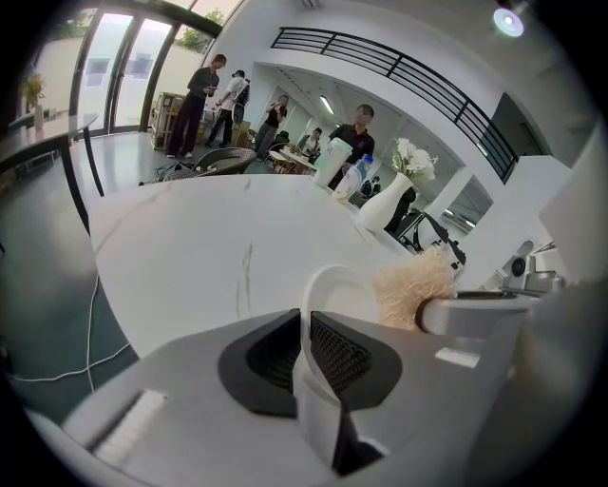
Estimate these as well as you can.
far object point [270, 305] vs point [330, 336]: Point [270, 305]
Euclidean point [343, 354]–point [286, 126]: 241.6 inches
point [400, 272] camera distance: 3.6 inches
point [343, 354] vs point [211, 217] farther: Point [211, 217]
